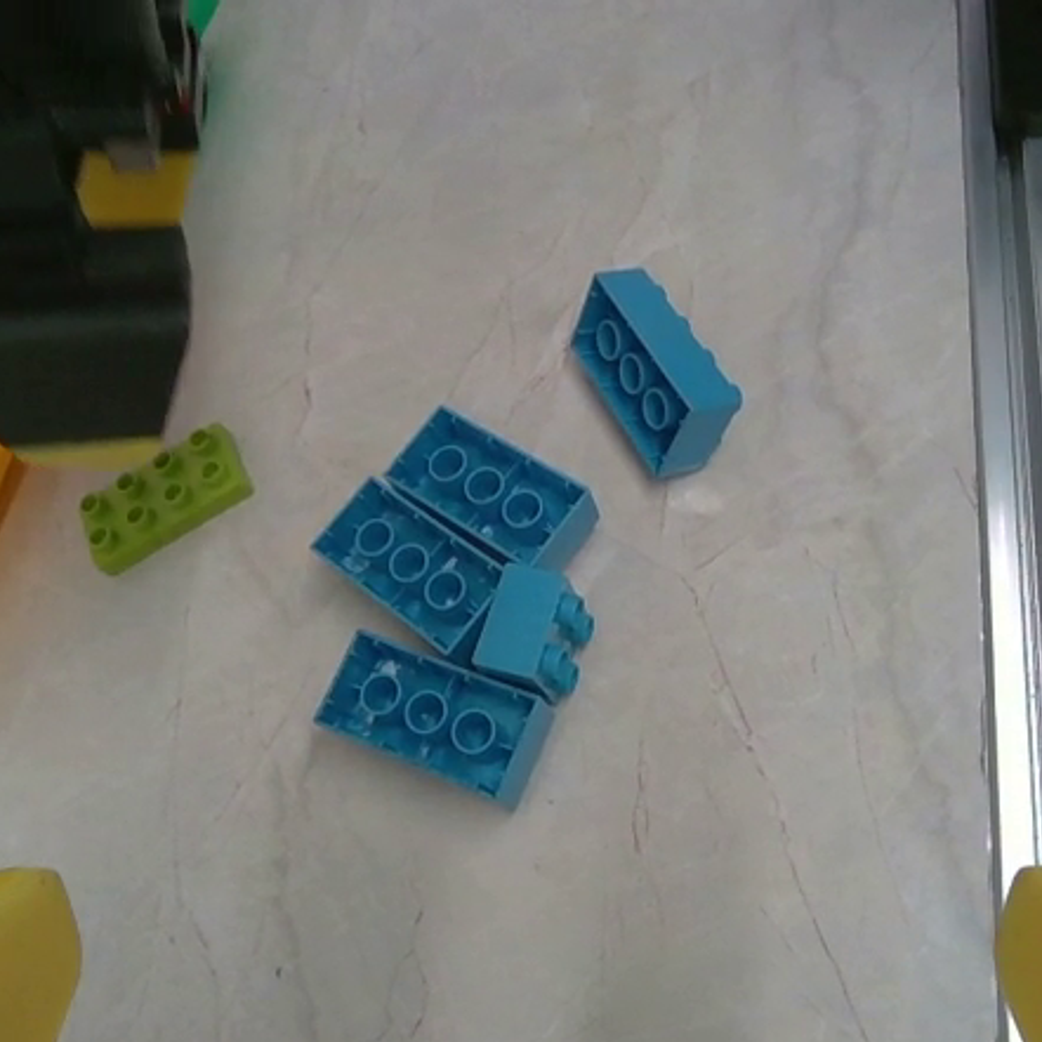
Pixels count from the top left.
With pixel x growing to the right, is the x of the small glossy blue plastic brick at <451, 720> minus the x of the lime-green studded brick at <194, 482> negative or positive? positive
Using clock directions with 12 straight ahead, is the lime-green studded brick at <194, 482> nearer 3 o'clock or 9 o'clock for someone behind the camera facing the same way? 9 o'clock
If your eyes travel down the frame, which of the small glossy blue plastic brick at <451, 720> or the lime-green studded brick at <194, 482> is the final one they meet? the small glossy blue plastic brick
